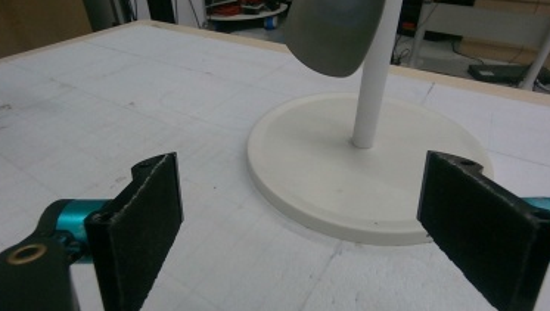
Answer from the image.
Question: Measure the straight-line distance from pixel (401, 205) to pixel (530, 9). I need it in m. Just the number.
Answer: 2.158

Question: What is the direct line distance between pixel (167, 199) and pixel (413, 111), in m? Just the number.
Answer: 0.307

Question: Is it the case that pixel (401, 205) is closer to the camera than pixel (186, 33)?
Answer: yep

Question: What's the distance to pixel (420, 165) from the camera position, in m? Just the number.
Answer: 0.263

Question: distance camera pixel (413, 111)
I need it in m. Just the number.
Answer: 0.336

